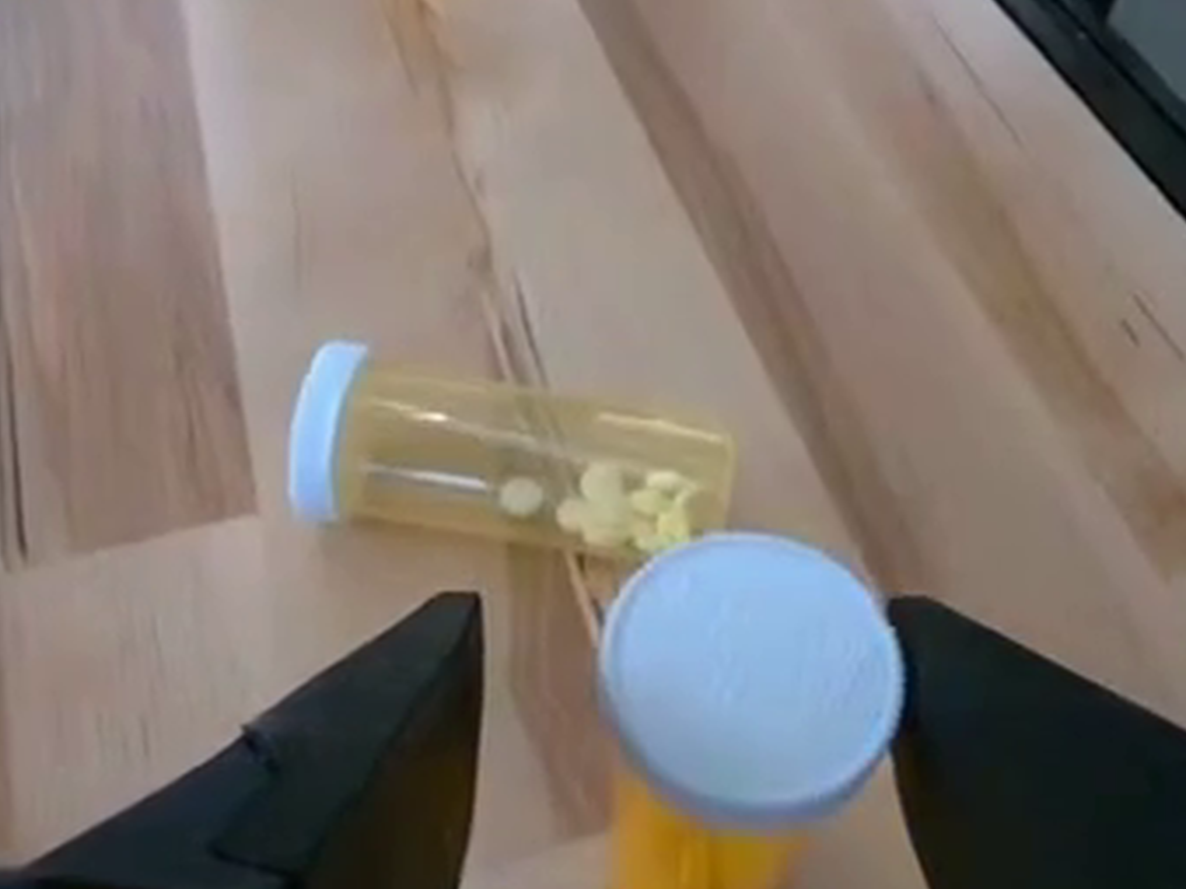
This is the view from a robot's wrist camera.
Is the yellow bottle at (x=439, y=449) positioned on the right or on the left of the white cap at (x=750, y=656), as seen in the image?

left

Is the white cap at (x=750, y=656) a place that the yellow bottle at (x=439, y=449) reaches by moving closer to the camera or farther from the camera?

closer

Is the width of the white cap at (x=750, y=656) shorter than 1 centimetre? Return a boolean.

false

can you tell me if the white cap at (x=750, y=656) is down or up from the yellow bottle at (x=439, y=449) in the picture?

down

